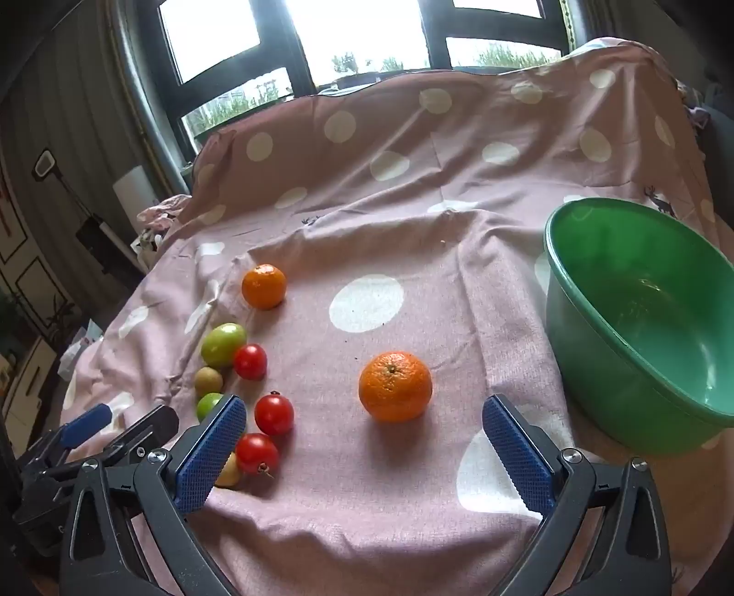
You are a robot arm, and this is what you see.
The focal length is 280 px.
Trimming a strip off just one side edge, which side, right or left, would you crop to cut out the large orange near (396, 388) but keep the cherry tomato near (274, 411)? Answer: right
Always grabbing the leftmost remaining item in view, which of the cherry tomato near (274, 411) or the large orange near (396, 388) gets picked second? Answer: the large orange
